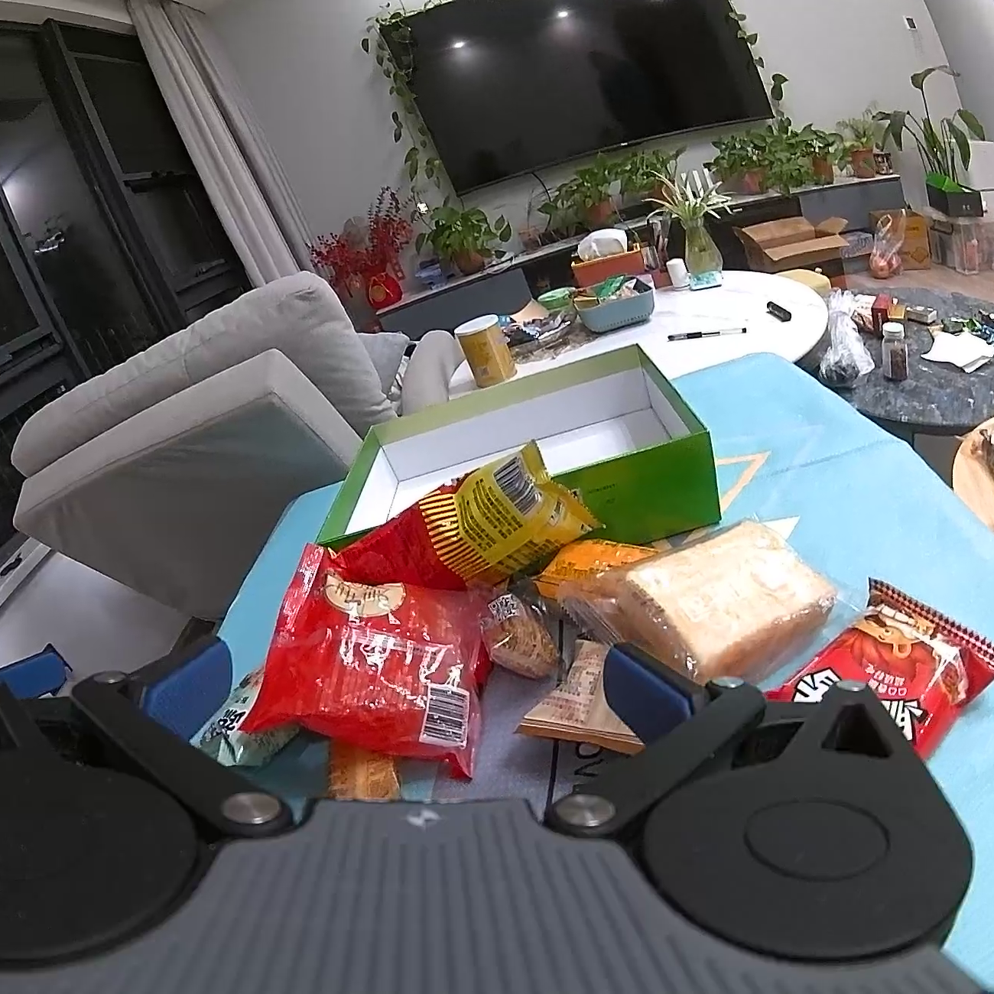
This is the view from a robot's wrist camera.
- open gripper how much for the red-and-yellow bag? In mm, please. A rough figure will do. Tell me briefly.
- Measured across, the red-and-yellow bag comes to 63 millimetres.
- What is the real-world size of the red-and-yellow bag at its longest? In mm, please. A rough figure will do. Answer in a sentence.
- From one end to the other, the red-and-yellow bag is roughly 124 millimetres.
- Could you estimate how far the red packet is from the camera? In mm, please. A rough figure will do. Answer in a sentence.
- The red packet appears at a camera distance of 177 millimetres.
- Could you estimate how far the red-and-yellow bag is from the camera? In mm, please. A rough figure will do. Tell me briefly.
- The red-and-yellow bag is at a depth of 309 millimetres.
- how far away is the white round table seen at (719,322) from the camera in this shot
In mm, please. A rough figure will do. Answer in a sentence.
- Measured from the camera, the white round table is 874 millimetres away.
